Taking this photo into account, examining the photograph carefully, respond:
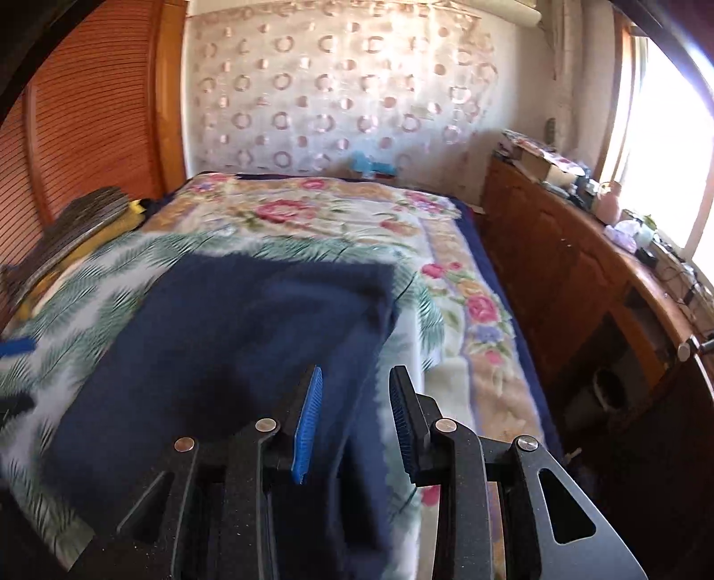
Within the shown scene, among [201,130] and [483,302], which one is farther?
[201,130]

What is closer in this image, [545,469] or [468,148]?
[545,469]

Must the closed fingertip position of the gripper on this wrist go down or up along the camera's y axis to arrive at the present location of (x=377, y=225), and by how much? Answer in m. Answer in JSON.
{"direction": "up", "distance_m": 0.319}

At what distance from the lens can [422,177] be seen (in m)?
1.73

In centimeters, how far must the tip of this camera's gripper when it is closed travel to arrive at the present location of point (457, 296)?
62.4

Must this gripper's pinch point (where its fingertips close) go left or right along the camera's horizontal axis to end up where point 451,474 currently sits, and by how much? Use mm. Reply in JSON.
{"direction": "right", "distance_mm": 23}

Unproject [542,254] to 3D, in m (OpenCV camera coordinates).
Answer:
(0.877, -0.236, 1.072)

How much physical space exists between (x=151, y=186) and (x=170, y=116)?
89.6 cm

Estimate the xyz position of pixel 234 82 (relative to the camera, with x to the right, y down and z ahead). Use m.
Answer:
(-0.853, -1.564, 1.335)

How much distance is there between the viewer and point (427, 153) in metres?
1.62

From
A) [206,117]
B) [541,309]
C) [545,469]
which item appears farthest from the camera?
[206,117]

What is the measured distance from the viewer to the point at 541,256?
3.549 feet

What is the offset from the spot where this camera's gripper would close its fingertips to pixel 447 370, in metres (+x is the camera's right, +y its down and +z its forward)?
(0.176, 0.088, 0.373)

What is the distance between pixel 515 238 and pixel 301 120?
5.071 ft

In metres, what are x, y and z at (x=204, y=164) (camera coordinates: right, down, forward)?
(-1.193, -1.108, 1.756)

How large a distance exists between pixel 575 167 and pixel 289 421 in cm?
166.5

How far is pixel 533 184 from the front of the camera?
1.13m

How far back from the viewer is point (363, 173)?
1636 mm

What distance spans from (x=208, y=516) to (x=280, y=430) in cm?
3.6

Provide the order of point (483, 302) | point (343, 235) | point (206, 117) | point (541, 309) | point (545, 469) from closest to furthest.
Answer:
1. point (545, 469)
2. point (483, 302)
3. point (343, 235)
4. point (541, 309)
5. point (206, 117)

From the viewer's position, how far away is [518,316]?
1242 millimetres

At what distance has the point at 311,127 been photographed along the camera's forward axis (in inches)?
62.82

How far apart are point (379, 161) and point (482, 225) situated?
2.737 feet

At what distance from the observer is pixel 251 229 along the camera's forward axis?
0.85m

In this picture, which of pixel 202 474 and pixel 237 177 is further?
pixel 237 177

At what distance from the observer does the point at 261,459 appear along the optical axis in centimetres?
6.3

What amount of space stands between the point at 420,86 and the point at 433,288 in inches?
59.30
